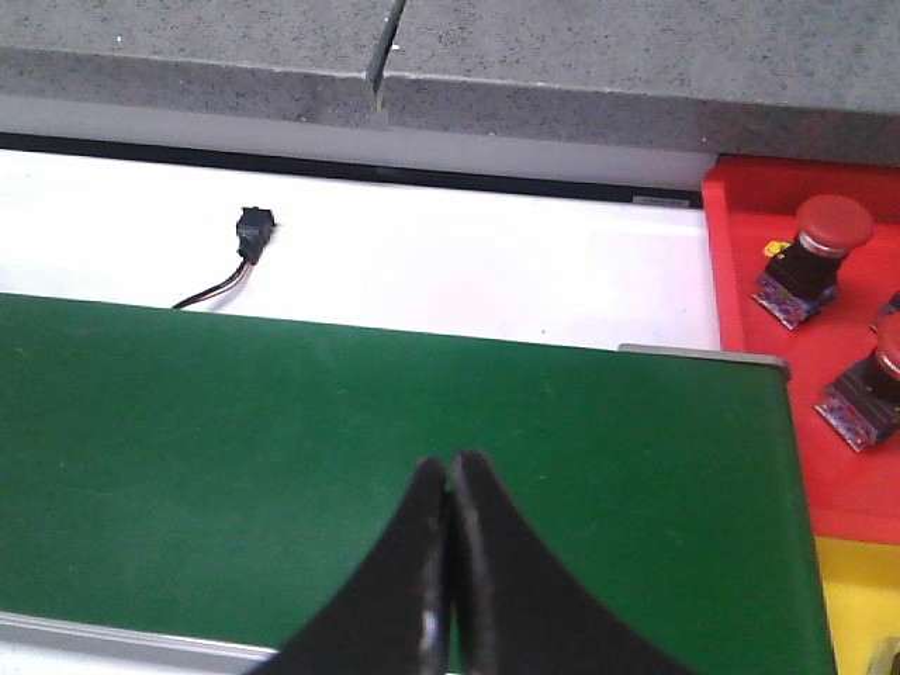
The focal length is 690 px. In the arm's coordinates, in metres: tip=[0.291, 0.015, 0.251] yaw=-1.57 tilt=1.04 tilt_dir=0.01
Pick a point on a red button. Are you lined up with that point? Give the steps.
Red button: pixel (836, 221)
Spot straight below the gripper: below the image
Gap right in the image ≈ 0.196 m
Gap up in the image ≈ 0.219 m
Image right, in the arm's axes = (cos(yaw), sin(yaw)) = (cos(-1.57), sin(-1.57)) = (0.001, -1.000)
Image up, in the arm's axes = (-sin(yaw), cos(yaw)) = (1.000, 0.001)
Move = gap right · image right + gap up · image up = 0.196 · (0.001, -1.000) + 0.219 · (1.000, 0.001) = (0.219, -0.196) m
Goal = tip + move = (0.291, 0.015) + (0.219, -0.196) = (0.510, -0.181) m
Length of the move = √(0.219² + (-0.196)²) = 0.294 m
Lined up (within 0.02 m)? 0.294 ≥ 0.02, so no
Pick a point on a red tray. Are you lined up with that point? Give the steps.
Red tray: pixel (754, 196)
Spot straight below the gripper: below the image
Gap right in the image ≈ 0.194 m
Gap up in the image ≈ 0.303 m
Image right, in the arm's axes = (cos(yaw), sin(yaw)) = (cos(-1.57), sin(-1.57)) = (0.001, -1.000)
Image up, in the arm's axes = (-sin(yaw), cos(yaw)) = (1.000, 0.001)
Move = gap right · image right + gap up · image up = 0.194 · (0.001, -1.000) + 0.303 · (1.000, 0.001) = (0.303, -0.194) m
Goal = tip + move = (0.291, 0.015) + (0.303, -0.194) = (0.594, -0.179) m
Length of the move = √(0.303² + (-0.194)²) = 0.360 m
Lined up (within 0.02 m)? 0.360 ≥ 0.02, so no
